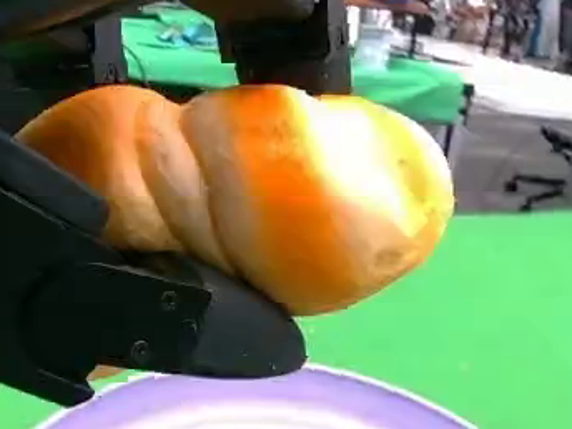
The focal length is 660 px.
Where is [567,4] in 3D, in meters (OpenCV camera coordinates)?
(1.330, -0.999, 3.083)

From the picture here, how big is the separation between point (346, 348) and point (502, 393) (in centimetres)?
8.0

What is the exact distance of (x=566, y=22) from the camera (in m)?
3.071

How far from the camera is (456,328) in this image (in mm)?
402

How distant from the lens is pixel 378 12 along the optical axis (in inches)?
37.92

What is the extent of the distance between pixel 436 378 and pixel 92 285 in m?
0.288

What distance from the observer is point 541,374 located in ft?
1.197

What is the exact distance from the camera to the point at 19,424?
0.274m

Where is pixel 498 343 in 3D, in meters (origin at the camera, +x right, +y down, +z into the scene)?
(0.120, 0.073, 0.391)

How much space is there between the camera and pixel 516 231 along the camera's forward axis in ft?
1.877

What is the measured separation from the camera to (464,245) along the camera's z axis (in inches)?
20.89

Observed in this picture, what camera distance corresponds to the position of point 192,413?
0.267m

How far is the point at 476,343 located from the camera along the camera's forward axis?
15.26 inches

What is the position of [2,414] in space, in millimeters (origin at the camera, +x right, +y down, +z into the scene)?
(-120, 85, 278)

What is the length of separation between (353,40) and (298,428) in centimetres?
73.9
